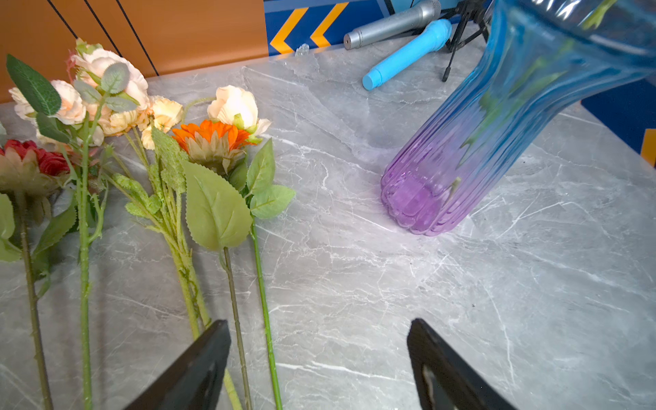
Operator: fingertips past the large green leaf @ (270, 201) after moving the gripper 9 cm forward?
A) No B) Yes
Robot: A
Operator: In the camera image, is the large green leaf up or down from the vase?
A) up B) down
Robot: B
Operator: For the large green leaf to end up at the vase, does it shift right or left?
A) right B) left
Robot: A
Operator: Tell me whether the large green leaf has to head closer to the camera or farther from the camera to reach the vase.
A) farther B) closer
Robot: B
